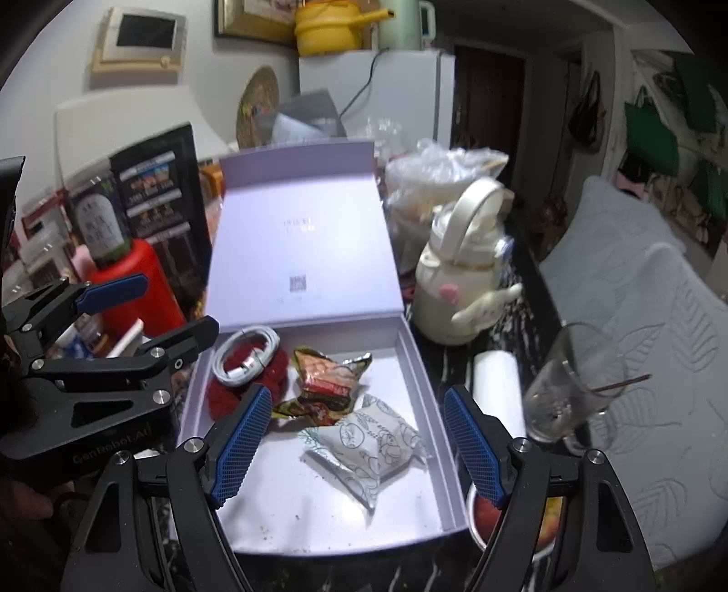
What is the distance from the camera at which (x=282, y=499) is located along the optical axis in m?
0.200

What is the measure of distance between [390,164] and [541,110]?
10.622 ft

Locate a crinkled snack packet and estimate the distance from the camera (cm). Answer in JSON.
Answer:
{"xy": [330, 380], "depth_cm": 24.2}

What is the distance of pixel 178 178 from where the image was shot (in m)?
0.277

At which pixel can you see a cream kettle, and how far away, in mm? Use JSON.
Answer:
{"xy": [455, 292], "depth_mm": 263}

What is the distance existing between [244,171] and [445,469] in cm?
42.4

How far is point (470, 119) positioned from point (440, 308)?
11.714ft

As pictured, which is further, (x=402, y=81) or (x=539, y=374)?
(x=402, y=81)

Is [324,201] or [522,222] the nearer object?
[324,201]

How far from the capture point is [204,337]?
0.132 m

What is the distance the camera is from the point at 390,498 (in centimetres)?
20.2

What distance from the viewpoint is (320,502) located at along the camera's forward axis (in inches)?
7.87

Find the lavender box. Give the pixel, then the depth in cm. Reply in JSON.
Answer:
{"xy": [410, 354], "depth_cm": 27.4}

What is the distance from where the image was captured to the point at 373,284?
0.305m

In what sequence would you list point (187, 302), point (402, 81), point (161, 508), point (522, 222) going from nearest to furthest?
point (161, 508) → point (187, 302) → point (402, 81) → point (522, 222)

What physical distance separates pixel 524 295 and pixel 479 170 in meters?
0.218

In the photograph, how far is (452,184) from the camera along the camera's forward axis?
1.061ft

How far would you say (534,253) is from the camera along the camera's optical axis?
6.187 feet

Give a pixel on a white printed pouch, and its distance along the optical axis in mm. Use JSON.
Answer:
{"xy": [364, 449], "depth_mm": 191}

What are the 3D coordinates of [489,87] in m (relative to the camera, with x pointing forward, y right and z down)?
(2.274, 1.564, -2.662)

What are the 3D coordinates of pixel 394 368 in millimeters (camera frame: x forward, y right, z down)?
(307, 41, 64)

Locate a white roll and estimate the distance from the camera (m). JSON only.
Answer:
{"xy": [498, 387], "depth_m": 0.255}
